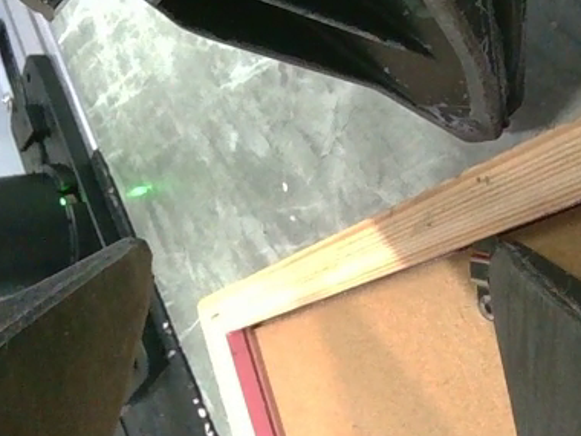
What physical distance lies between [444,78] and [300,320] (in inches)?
4.41

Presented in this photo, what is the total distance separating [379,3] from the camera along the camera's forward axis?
115 mm

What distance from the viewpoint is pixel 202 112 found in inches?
10.58

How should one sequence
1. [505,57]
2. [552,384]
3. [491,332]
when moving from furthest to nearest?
[491,332]
[505,57]
[552,384]

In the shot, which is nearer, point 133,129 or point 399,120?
point 399,120

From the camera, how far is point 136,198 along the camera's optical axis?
32.8cm

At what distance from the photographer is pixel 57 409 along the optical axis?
10.8 centimetres

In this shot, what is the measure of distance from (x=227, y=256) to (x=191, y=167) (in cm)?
4.1

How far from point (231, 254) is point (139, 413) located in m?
0.132

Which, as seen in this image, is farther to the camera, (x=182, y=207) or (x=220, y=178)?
(x=182, y=207)

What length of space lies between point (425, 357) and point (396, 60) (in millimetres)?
84

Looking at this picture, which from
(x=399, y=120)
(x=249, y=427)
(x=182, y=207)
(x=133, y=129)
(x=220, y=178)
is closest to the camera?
(x=399, y=120)

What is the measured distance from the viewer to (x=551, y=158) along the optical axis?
127 mm

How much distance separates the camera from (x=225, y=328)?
23.8cm

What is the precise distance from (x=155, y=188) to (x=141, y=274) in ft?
0.541

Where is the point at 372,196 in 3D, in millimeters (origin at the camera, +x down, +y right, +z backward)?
(-7, 25, -198)

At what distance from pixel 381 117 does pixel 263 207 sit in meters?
0.070

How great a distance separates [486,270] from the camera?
0.157m

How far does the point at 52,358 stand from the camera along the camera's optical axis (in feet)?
0.348

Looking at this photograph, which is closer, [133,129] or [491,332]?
[491,332]

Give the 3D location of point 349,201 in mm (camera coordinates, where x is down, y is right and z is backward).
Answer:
(-5, 19, -207)

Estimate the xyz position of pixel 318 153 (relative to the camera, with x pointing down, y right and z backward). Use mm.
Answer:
(-21, 10, -215)

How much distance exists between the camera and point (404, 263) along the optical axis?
16.5 cm
